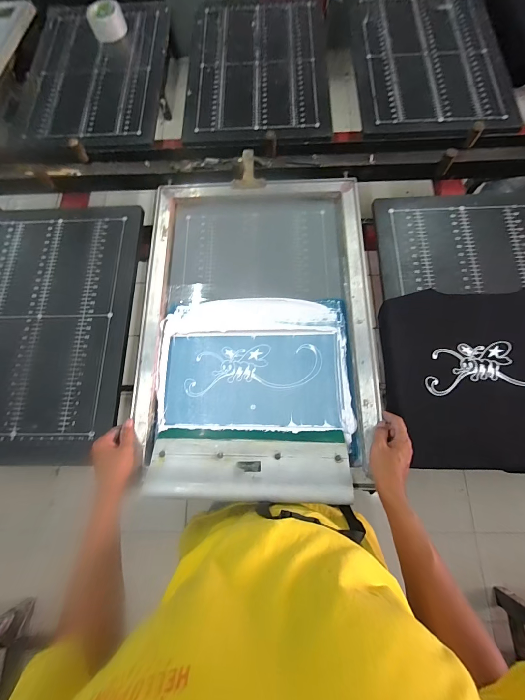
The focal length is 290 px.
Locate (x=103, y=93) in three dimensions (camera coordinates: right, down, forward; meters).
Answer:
(-0.442, -0.716, 0.821)

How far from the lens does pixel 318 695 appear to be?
0.181 metres

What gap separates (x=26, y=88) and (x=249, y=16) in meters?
0.674

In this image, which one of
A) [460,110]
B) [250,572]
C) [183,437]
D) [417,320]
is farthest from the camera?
[460,110]

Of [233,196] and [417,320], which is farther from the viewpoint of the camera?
[233,196]

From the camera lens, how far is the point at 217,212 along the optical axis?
0.700m

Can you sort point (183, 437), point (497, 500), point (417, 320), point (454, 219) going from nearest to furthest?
point (183, 437), point (417, 320), point (454, 219), point (497, 500)

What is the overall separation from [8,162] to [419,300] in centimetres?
104.9

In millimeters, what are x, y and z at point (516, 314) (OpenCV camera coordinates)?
(502, -69, 582)

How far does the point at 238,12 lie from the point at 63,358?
111.4 centimetres

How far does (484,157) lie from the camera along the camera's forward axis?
672 mm

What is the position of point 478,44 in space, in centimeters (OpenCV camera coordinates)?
(57.9, -81.8, 79.0)

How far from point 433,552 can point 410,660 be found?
235 millimetres

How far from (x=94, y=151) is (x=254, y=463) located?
833 millimetres

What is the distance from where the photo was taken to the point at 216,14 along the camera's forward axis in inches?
34.73

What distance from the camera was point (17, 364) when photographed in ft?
2.045

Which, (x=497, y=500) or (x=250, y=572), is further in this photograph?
(x=497, y=500)

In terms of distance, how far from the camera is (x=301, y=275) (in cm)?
65.0

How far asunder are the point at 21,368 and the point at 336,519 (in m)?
0.691

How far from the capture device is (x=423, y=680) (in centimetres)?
19.4

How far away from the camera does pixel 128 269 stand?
2.200 feet

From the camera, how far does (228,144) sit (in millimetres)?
742
